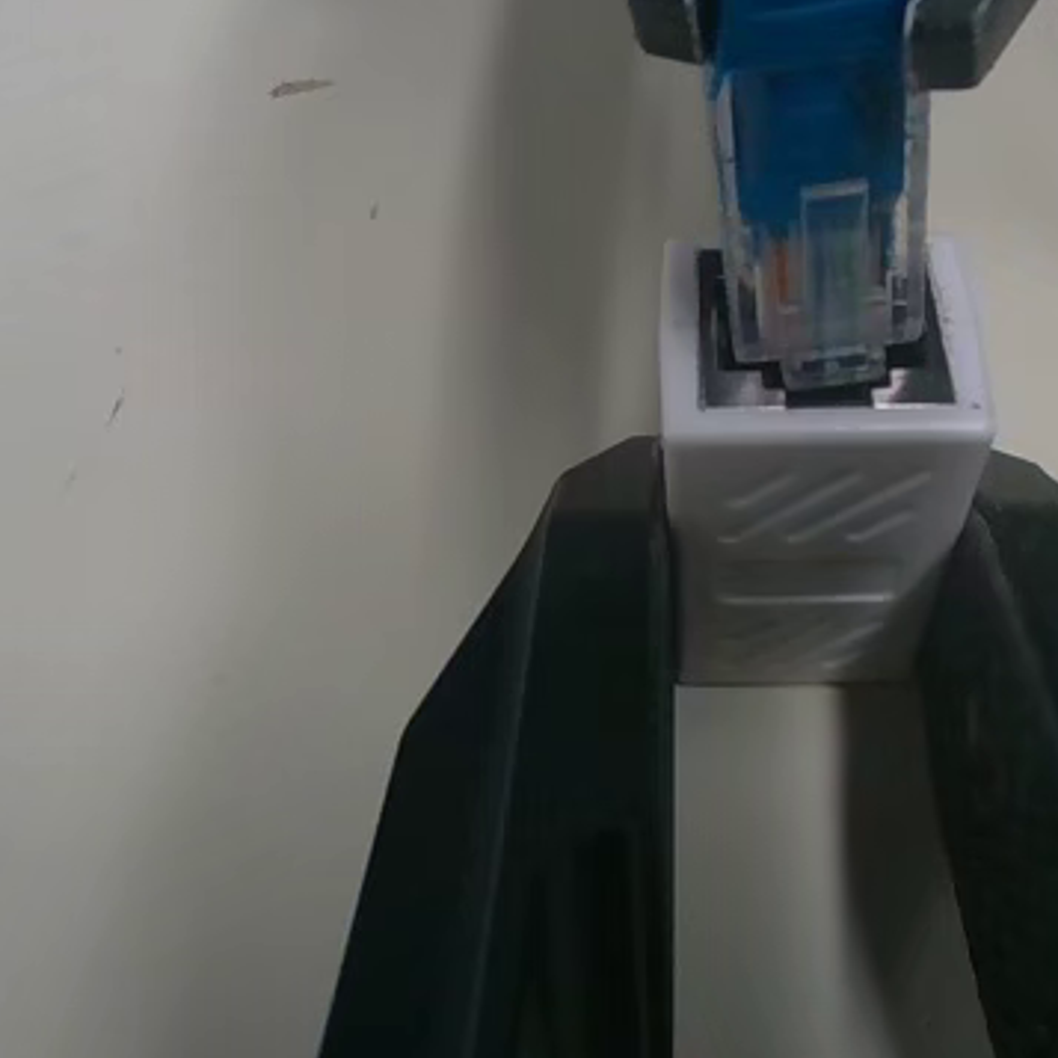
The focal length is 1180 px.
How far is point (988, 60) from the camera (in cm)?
6.5
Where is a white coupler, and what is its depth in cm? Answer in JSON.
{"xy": [819, 493], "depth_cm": 7.6}
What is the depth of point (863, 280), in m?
0.072
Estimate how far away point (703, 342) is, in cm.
7.9
